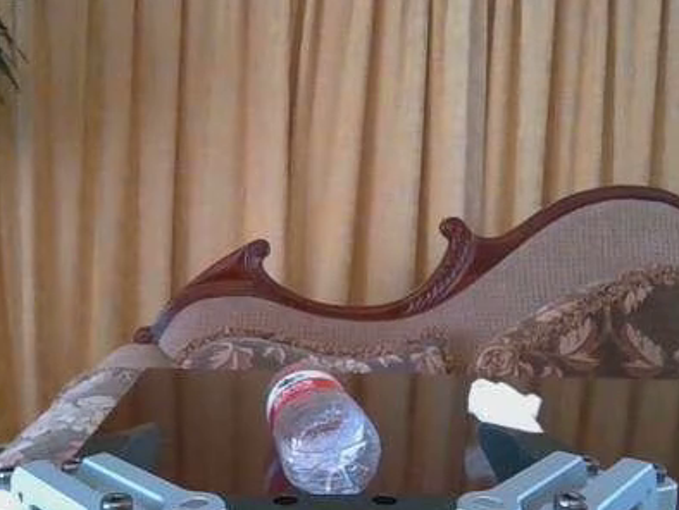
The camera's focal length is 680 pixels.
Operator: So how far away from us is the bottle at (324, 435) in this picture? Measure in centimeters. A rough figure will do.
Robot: 43 centimeters from the camera.
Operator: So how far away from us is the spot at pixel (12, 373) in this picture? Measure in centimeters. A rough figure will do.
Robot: 239 centimeters from the camera.
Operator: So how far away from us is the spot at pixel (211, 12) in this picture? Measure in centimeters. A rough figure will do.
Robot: 240 centimeters from the camera.
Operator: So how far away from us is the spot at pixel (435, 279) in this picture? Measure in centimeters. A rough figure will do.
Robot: 199 centimeters from the camera.
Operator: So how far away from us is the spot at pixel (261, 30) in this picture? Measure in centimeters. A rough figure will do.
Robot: 241 centimeters from the camera.
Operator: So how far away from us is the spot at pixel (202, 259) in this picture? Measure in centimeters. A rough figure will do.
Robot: 244 centimeters from the camera.
